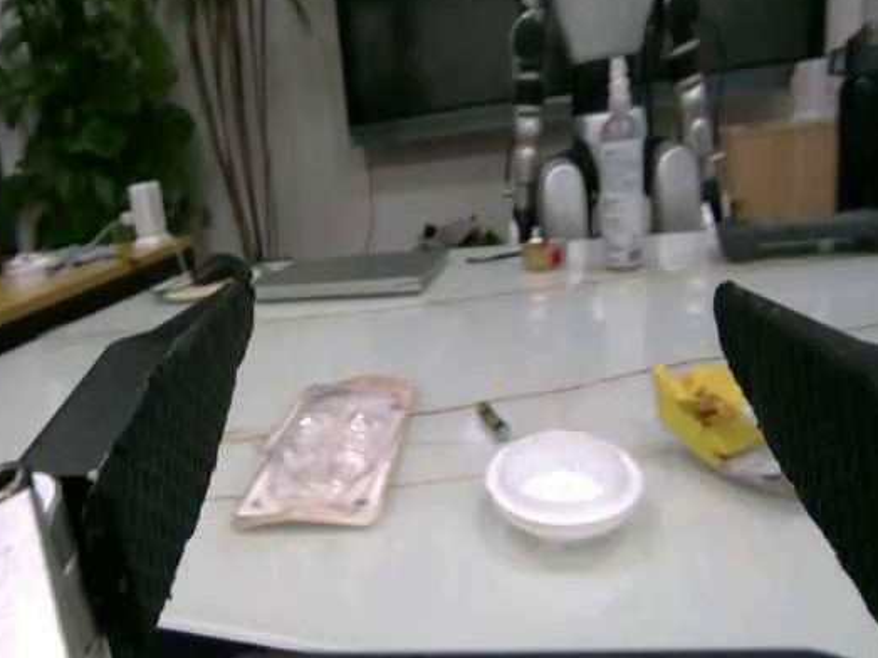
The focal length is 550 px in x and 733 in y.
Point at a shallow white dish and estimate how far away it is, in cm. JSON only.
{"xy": [563, 485], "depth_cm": 34.3}
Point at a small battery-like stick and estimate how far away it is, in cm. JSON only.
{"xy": [501, 430], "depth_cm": 40.9}
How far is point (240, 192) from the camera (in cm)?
271.4
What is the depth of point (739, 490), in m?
0.319
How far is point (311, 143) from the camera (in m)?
2.768
